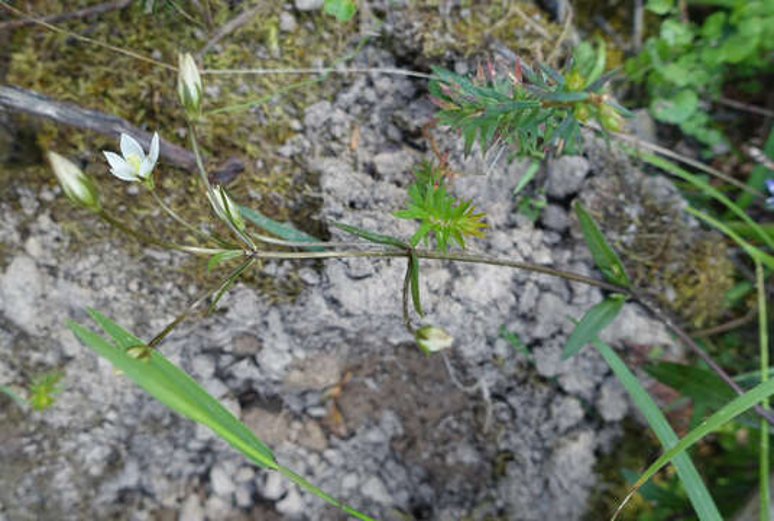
Give me the depth of the thin green stem at column 210, row 187.
(1) 76 millimetres
(2) 126 millimetres
(3) 211 millimetres
-> 2
Straight-line distance, the thin green stem at column 210, row 187 to the unopened flower bud at column 190, row 86?
(1) 19 millimetres
(2) 40 millimetres
-> 1
What is the depth value of the lance-shaped leaf at column 172, row 387?
(1) 109 millimetres
(2) 72 millimetres
-> 1
Quick one: the unopened flower bud at column 190, row 86 nearer the lens than the spot at pixel column 605, row 172?
(1) No
(2) Yes
-> 2
If I drew a straight line from the spot at pixel column 33, row 392 to the spot at pixel column 605, row 172, how long would it be?
(1) 170 millimetres
(2) 272 millimetres
-> 1
Along the viewing direction, how far away is the spot at pixel column 25, row 385?
(1) 183 millimetres
(2) 130 millimetres
(3) 362 millimetres
(4) 257 millimetres
-> 1
Using depth, how far is the lance-shaped leaf at column 172, row 387 from the spot at pixel column 62, row 405?
(1) 374 millimetres
(2) 154 millimetres
(3) 240 millimetres
(4) 98 millimetres
-> 4
